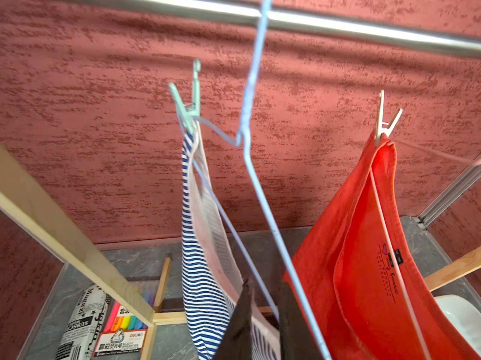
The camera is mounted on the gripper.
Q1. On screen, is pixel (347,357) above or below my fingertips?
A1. below

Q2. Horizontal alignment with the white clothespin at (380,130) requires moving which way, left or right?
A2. right

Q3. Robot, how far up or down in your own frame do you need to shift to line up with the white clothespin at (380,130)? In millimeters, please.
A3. up by 12

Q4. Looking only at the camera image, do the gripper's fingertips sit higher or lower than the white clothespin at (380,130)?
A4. lower

